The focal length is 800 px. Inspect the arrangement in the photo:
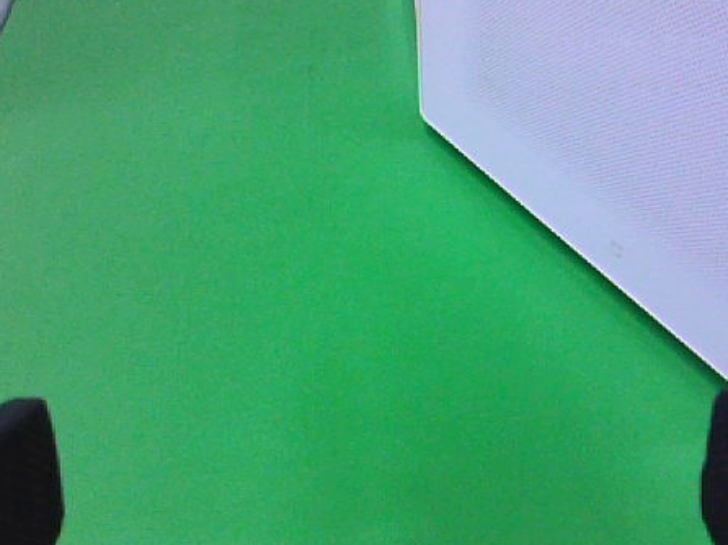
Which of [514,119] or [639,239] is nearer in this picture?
[639,239]

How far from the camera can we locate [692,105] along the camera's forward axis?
1.103 feet

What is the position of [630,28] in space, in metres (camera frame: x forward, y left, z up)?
(0.347, -0.116, 0.106)

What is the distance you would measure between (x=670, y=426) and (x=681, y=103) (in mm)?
158

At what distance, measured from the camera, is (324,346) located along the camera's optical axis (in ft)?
1.460

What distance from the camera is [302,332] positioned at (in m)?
0.453

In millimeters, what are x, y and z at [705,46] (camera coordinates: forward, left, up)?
(316, -136, 90)

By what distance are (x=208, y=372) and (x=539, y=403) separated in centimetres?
17.6

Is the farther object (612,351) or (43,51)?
(43,51)

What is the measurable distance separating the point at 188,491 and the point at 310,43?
377mm

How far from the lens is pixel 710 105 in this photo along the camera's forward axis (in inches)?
12.88

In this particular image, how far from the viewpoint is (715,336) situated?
394 millimetres

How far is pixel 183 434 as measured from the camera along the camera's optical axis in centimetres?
41.7

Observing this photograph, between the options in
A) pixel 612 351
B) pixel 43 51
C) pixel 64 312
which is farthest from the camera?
pixel 43 51

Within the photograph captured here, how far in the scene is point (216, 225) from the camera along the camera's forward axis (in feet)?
1.685

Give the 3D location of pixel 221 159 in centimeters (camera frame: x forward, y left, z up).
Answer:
(55.5, 9.8, 7.8)

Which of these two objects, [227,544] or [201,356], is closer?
[227,544]

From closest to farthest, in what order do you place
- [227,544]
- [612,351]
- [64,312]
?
[227,544] → [612,351] → [64,312]

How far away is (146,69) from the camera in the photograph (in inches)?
24.89

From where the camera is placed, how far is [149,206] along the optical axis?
530 millimetres

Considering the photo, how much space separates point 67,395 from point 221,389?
8.2 centimetres

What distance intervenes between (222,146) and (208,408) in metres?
0.212

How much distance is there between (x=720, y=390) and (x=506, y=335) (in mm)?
110
